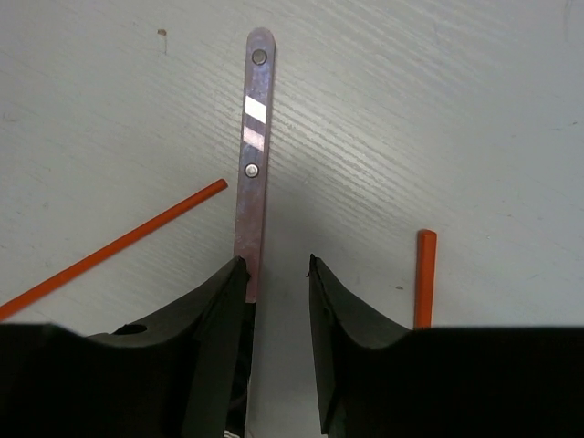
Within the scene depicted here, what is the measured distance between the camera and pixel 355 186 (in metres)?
0.159

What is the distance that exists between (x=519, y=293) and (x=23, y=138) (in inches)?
9.30

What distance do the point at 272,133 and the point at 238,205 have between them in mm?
35

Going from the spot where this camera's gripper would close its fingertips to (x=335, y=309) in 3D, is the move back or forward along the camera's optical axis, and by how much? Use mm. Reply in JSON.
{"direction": "back", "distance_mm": 61}

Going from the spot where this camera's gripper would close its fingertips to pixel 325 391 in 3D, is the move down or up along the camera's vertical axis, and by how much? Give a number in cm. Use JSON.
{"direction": "down", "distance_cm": 2.2}

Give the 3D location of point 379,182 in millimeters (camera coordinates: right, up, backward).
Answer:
(38, 18, -158)

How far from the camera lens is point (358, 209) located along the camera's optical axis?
0.160m

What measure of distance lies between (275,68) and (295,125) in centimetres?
2.5

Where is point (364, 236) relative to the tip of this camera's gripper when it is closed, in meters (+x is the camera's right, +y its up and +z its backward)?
(0.039, 0.011, -0.012)

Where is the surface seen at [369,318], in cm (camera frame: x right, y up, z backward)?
(1.8, -2.2, -8.4)

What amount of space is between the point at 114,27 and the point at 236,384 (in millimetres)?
167

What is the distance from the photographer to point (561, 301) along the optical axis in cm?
16.5

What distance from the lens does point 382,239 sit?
162 mm

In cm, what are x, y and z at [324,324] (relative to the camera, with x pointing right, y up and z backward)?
(0.8, -2.4, -8.5)

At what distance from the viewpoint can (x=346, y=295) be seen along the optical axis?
0.101 meters

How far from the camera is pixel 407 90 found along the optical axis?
0.153 m

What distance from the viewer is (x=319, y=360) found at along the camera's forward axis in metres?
0.094

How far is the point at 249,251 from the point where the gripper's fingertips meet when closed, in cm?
1.8

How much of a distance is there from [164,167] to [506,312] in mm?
171

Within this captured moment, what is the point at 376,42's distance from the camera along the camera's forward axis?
0.494 ft

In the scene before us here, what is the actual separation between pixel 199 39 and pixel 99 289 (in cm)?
12.1

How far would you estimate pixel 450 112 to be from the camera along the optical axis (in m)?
0.154
